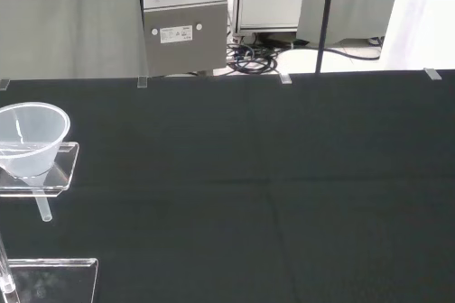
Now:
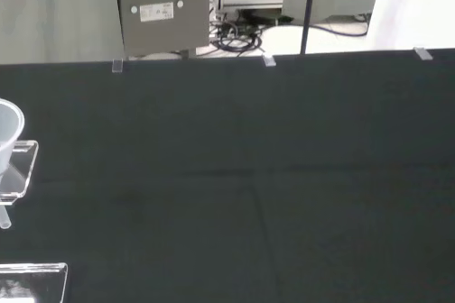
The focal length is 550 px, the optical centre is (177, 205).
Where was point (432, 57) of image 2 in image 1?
[441, 77]
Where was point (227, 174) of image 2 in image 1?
[245, 182]
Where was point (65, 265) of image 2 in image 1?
[96, 260]
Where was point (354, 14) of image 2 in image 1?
[368, 38]
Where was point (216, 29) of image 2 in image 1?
[233, 51]
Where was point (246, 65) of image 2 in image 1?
[262, 83]
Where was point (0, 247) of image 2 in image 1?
[36, 243]
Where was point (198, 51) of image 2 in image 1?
[215, 73]
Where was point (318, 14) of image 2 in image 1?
[332, 38]
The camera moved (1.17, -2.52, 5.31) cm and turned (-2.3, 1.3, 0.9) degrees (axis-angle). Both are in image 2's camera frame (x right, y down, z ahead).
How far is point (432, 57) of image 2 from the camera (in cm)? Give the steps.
Same point in image 1: (441, 77)
Lens distortion: small
With the camera's turn undone = (441, 77) rotated by (2.3, -1.3, -0.9) degrees = (426, 51)
Shift in x = 426 − 432 = -6 px, too small to triangulate
Depth by eye ≈ 100.3 cm
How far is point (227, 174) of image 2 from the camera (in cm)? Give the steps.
Same point in image 1: (245, 182)
Lens distortion: small
With the camera's turn undone = (245, 182) rotated by (2.3, -1.3, -0.9) degrees = (232, 159)
Shift in y = 159 − 174 = -15 px
Pixels from centre = 159 − 205 = -46 px
Depth = (focal length × move down − pixels from centre × move ahead) ÷ shift = (550 × (-2.52) − (-46) × 5.31) ÷ (-15) = (-1386 − (-244.26)) ÷ (-15) = -1141.74 ÷ (-15) = 76.1 cm
